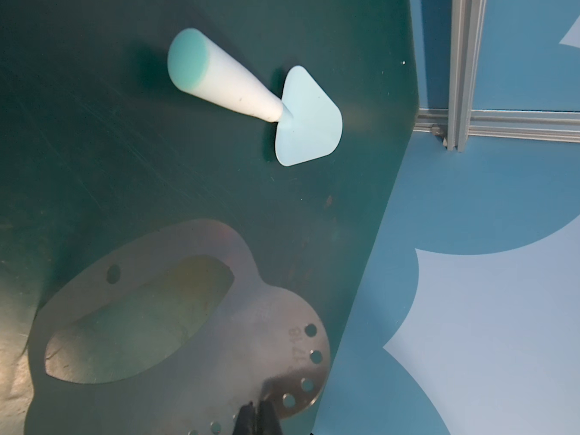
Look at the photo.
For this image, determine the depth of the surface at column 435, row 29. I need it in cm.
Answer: 48.1
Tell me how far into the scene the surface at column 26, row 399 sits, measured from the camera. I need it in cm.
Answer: 12.3
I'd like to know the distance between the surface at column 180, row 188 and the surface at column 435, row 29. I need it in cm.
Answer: 47.2
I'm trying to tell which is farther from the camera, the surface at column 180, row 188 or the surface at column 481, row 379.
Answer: surface at column 481, row 379
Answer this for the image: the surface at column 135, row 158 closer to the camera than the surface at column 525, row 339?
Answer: Yes.
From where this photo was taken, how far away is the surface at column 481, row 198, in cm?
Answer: 61.5
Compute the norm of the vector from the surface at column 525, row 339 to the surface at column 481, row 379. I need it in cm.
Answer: 9.6
